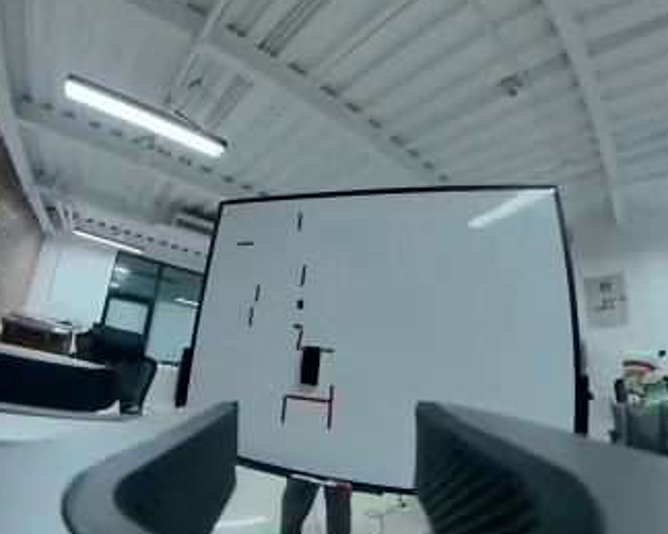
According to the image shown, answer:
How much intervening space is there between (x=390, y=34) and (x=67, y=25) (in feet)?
7.152

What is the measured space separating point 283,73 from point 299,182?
153.7cm

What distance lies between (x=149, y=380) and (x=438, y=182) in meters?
2.985

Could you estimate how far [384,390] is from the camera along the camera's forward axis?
32.77 inches

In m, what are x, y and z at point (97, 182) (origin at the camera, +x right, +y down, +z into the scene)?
(-3.080, -1.077, 3.352)

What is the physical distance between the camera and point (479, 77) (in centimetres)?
176.8

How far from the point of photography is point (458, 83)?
6.073 ft

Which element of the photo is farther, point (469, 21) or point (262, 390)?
point (469, 21)

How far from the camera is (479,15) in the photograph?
1.347 metres

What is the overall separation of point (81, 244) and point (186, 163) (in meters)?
2.946

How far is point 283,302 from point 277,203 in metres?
0.371

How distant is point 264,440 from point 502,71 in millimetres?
2381

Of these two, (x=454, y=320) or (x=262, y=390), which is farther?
(x=262, y=390)

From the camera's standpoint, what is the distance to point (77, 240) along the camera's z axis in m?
4.150

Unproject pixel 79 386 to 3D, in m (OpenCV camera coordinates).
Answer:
(-0.131, 0.064, 0.129)

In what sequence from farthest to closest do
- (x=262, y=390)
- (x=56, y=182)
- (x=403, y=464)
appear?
(x=56, y=182) → (x=262, y=390) → (x=403, y=464)

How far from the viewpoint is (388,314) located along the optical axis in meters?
0.892

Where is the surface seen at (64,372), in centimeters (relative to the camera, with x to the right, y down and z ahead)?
(-13.5, 5.5, 12.3)

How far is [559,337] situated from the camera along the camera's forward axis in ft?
2.461

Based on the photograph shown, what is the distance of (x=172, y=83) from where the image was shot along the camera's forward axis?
1937 millimetres

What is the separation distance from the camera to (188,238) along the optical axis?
14.332 ft

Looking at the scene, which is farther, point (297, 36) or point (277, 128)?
point (277, 128)

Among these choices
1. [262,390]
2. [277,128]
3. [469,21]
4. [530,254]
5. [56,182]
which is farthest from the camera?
[56,182]
